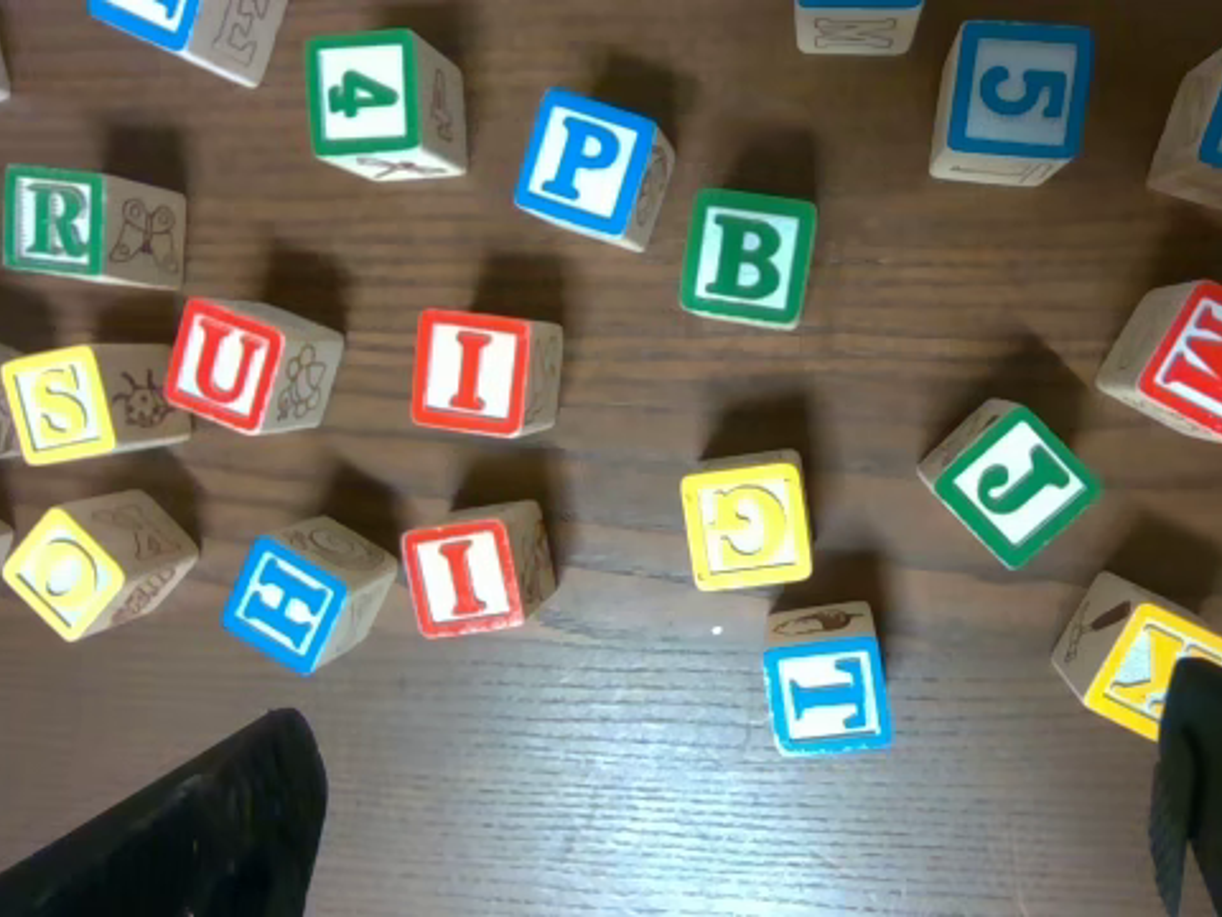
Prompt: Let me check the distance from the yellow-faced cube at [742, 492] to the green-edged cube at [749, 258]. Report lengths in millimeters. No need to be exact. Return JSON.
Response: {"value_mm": 58}

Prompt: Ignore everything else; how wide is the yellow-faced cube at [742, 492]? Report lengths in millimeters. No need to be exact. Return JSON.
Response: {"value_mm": 30}

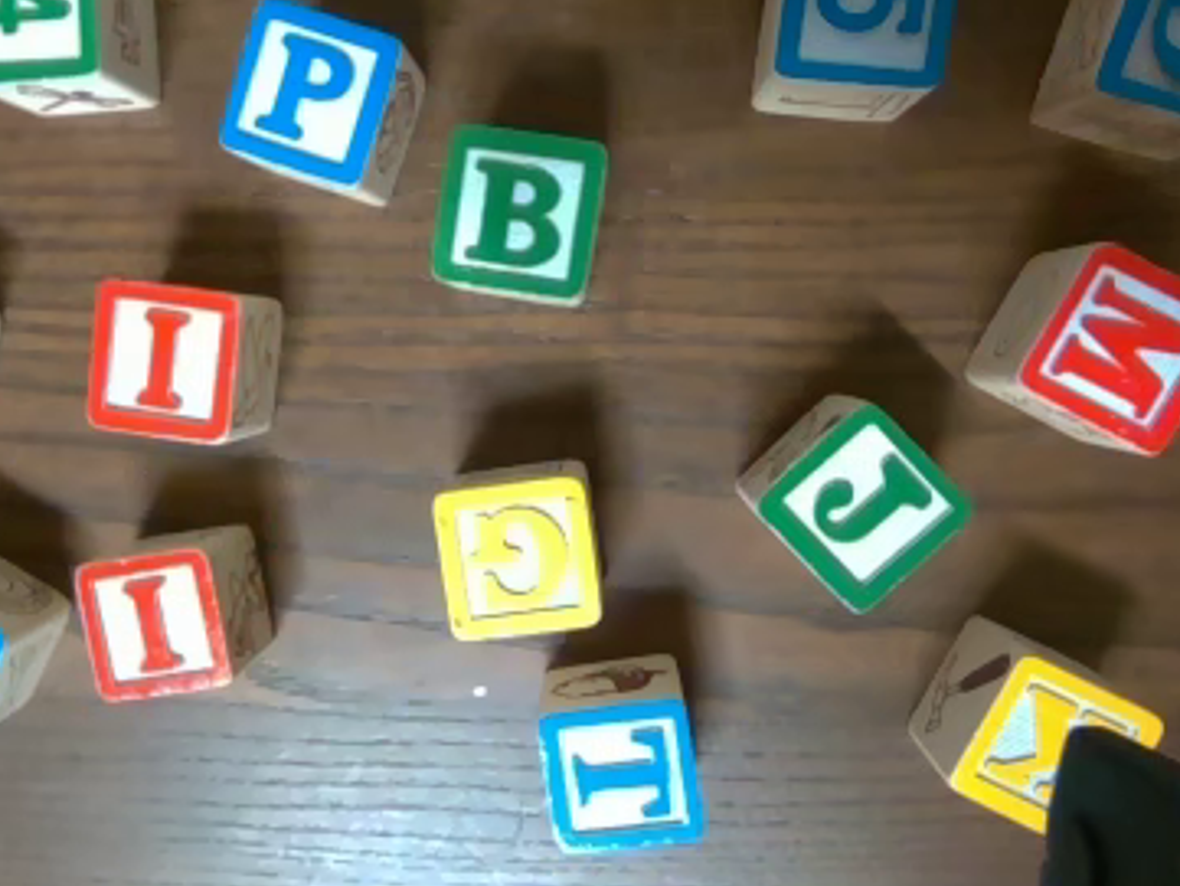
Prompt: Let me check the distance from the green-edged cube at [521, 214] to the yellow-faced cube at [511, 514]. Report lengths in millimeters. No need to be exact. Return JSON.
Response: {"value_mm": 58}

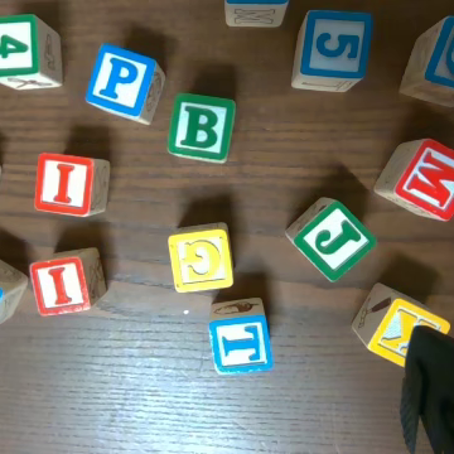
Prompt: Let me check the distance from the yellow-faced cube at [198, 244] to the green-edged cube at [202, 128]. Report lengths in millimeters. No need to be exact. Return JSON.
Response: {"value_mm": 58}

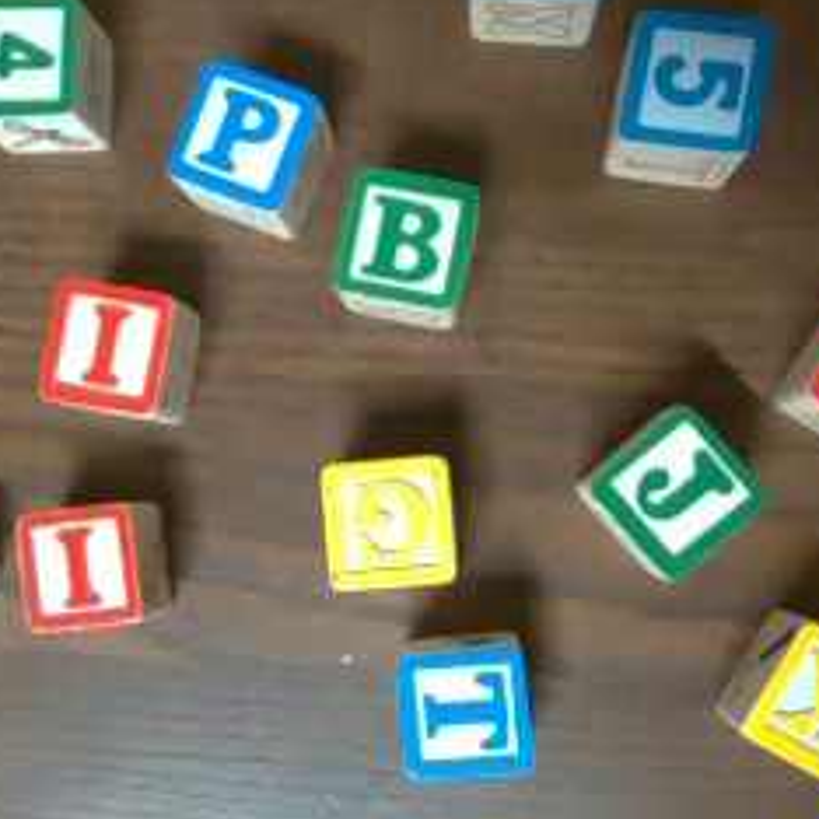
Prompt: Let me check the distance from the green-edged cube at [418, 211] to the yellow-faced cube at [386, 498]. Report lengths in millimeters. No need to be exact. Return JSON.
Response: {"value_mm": 68}

